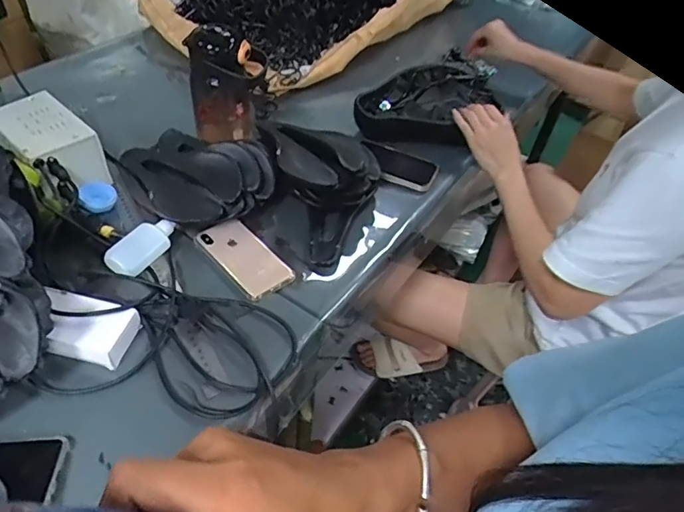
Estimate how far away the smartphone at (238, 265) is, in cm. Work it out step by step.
Edges: (215, 225), (276, 290)
Real span parallel to the image plane ≈ 11.9 cm
Apparent span = √((276 - 215)² + (290 - 225)²) = 89 px
Focal length ≈ 500 px
Distance from the camera = focal length · real span / apparent span = 500 · 11.9 / 89 = 66.9 cm
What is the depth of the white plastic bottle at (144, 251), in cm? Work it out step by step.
Edges: (112, 271), (172, 221)
Real span parallel to the image plane ≈ 9.9 cm
Apparent span = √((172 - 112)² + (271 - 221)²) = 78 px
Distance from the camera = focal length · real span / apparent span = 500 · 9.9 / 78 = 63.5 cm
